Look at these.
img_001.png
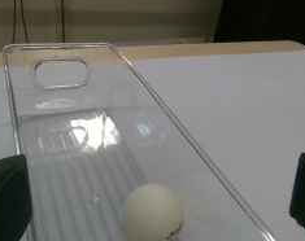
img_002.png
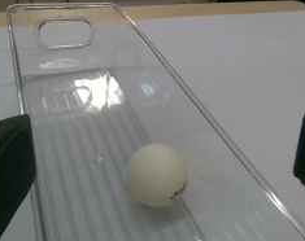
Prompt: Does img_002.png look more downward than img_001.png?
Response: yes

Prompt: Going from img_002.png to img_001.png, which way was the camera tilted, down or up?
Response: up

